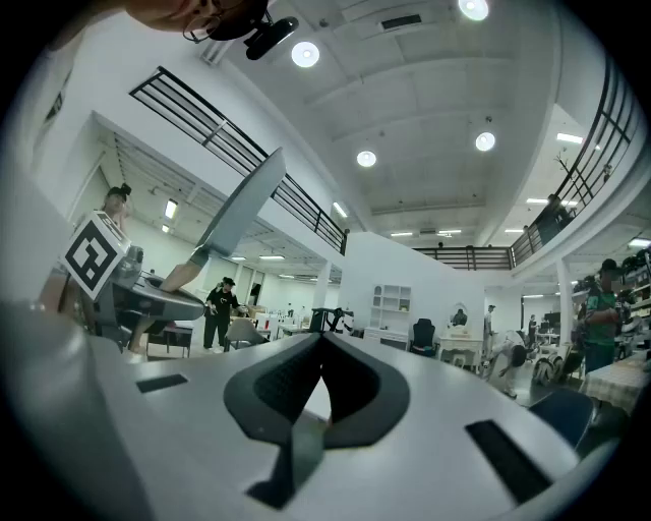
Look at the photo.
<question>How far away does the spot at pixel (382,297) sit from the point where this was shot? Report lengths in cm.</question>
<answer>About 367.5 cm.</answer>
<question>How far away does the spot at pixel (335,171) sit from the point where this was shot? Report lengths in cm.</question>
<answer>About 469.0 cm.</answer>
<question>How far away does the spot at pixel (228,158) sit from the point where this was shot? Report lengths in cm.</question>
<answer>About 219.7 cm.</answer>
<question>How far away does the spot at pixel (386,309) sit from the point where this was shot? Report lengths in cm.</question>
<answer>About 356.8 cm.</answer>
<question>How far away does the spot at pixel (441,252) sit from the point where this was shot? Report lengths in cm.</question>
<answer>About 469.5 cm.</answer>
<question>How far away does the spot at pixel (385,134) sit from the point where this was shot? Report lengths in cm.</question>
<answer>About 358.5 cm.</answer>
